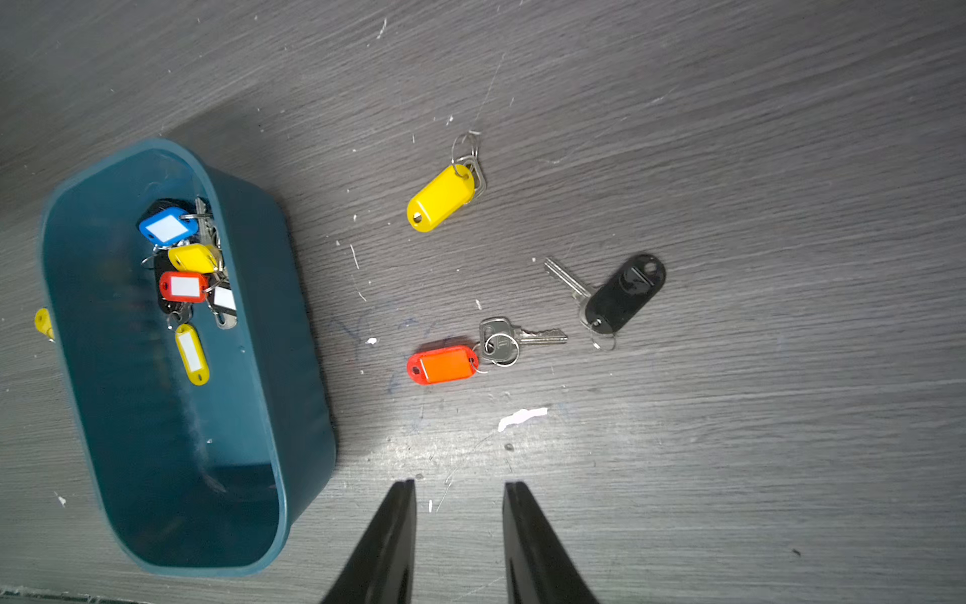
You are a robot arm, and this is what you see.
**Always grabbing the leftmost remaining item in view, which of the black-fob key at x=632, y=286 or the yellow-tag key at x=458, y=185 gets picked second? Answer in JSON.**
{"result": "the black-fob key"}

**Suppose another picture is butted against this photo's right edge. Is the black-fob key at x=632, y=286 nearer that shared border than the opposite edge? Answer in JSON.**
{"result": "yes"}

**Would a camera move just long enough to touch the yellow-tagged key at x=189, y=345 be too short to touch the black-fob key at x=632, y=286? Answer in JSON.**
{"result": "no"}

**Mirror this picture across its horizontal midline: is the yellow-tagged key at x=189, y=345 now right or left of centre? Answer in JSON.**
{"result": "left"}

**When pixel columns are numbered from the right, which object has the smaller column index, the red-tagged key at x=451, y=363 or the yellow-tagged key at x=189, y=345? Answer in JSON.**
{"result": "the red-tagged key"}

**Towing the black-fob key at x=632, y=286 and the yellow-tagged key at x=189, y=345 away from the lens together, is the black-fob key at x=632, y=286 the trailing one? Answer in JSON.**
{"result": "yes"}

